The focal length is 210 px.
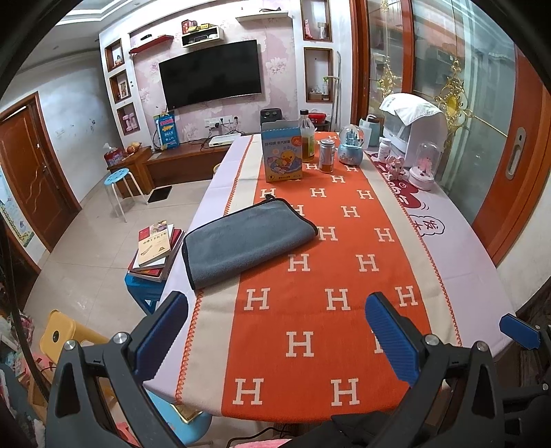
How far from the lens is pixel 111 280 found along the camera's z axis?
132.0 centimetres

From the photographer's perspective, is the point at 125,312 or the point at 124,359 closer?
the point at 124,359

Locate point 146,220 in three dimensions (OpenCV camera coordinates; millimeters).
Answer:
(-1260, -126, 1823)

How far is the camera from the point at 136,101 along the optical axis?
5.706 ft

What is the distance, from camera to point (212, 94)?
6.025ft

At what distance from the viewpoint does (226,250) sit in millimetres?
455

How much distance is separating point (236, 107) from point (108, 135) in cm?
263.7

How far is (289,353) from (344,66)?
2244 mm

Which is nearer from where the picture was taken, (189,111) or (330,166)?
(330,166)

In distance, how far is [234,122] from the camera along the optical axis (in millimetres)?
2124

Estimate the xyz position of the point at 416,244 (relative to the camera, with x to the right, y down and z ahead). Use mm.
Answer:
(357, 27, 442)

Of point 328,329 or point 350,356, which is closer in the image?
point 350,356

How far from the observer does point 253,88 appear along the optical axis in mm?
1813

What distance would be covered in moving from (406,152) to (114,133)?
4.278 metres

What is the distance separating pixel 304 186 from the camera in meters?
0.646

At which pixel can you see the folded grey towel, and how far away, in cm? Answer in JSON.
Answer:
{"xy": [246, 239], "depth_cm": 47.7}

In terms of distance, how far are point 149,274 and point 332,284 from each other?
663mm

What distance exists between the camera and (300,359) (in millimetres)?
295
